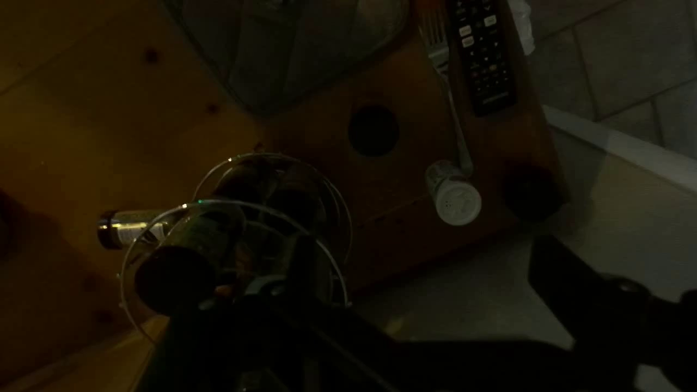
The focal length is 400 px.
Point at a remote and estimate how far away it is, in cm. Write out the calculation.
Position in the image: (484, 60)
Edges: (460, 59), (507, 48)
Size in pixels = sqrt((507 - 460)**2 + (59 - 48)**2) = 48 px
True size ~ 4.4 cm
Distance = focal length * true size / size in pixels = 400 * 4.4 / 48 = 36.7 cm
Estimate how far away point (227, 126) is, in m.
0.439
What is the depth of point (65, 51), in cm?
41.2
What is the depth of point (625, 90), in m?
1.122
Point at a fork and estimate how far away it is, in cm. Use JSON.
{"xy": [454, 109], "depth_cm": 42.3}
